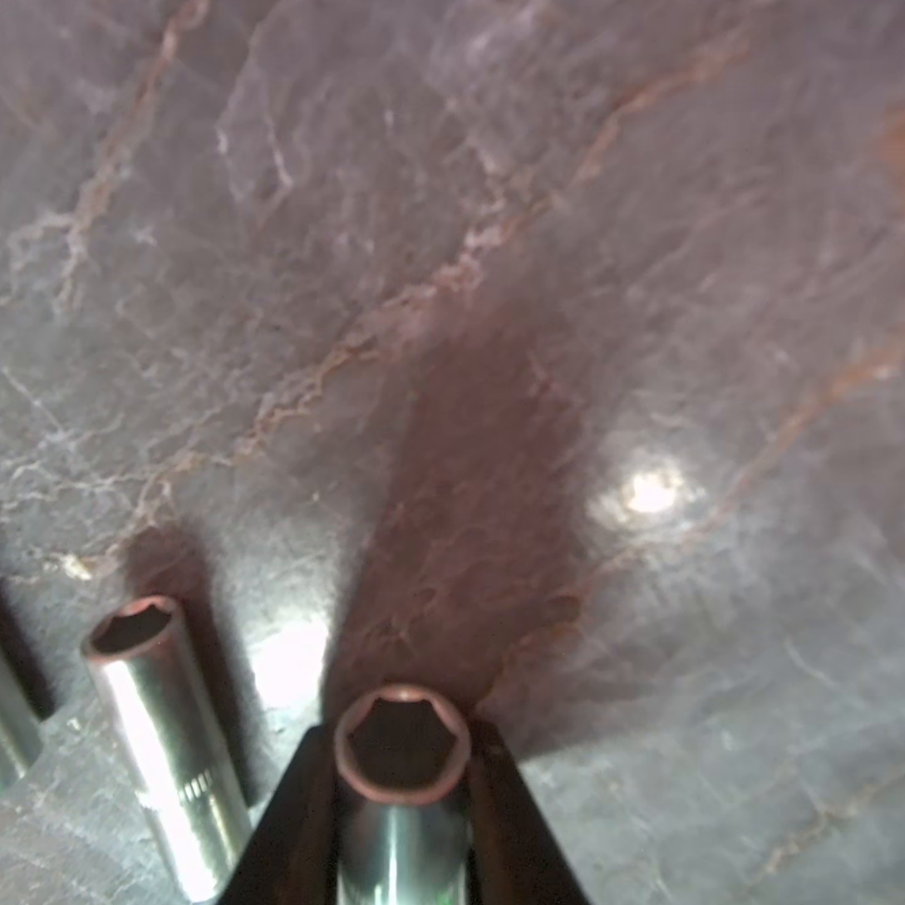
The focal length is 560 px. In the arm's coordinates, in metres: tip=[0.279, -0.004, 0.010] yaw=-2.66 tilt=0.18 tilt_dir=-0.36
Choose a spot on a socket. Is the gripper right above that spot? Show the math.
Socket: pixel (400, 861)
Spot straight below the gripper: (398, 763)
Gap right in the picture ≈ 0.003 m
Gap up in the picture ≈ 0.004 m
Picture right, in the arm's axes = (cos(yaw), sin(yaw)) = (cos(-2.66), sin(-2.66)) = (-0.886, -0.463)
Picture up, in the arm's axes = (-sin(yaw), cos(yaw)) = (0.463, -0.886)
Move = gap right × picture right + gap up × picture up = 0.003 × (-0.886, -0.463) + 0.004 × (0.463, -0.886) = (-0.001, -0.005) m
Goal = tip + move = (0.279, -0.004) + (-0.001, -0.005) = (0.278, -0.009) m
Distance to move = √((-0.001)² + (-0.005)²) = 0.005 m
Lined up (within 0.02 m)? 0.005 < 0.02, so yes
